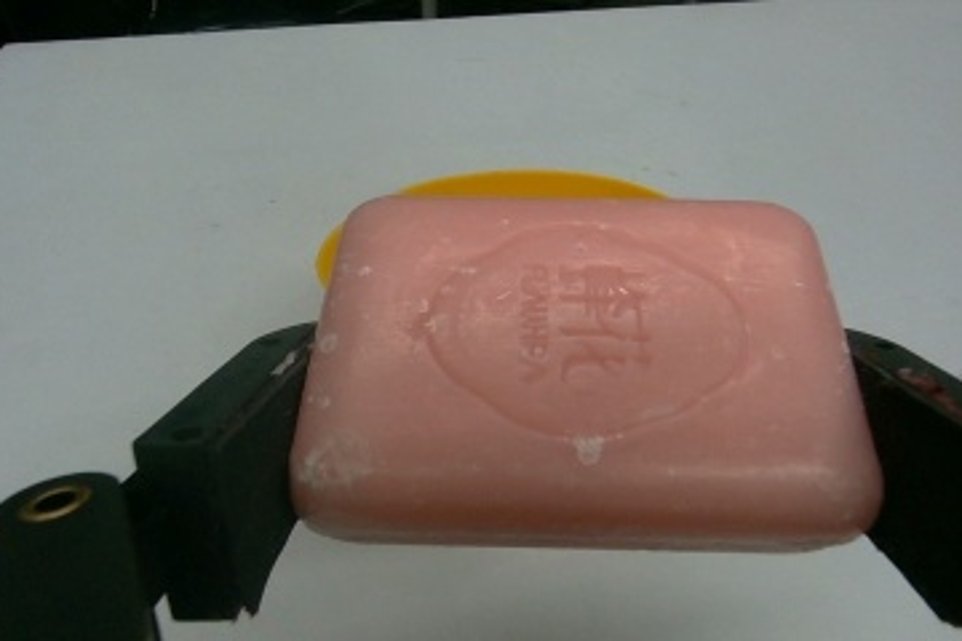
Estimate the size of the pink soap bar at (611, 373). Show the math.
Actual size ≈ 7.2 cm
Edges: (312, 370), (854, 377)
Apparent size = √((854 − 312)² + (377 − 370)²) = 542 px
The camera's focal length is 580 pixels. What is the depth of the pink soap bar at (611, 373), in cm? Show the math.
Depth = focal length × actual size ÷ apparent size = 580 × 7.2 ÷ 542 = 7.7 cm
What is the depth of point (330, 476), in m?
0.070
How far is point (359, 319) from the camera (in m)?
0.079
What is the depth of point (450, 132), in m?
0.308
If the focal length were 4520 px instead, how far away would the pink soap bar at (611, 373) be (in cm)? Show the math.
Depth = focal length × actual size ÷ apparent size = 4520 × 7.2 ÷ 542 = 60.0 cm
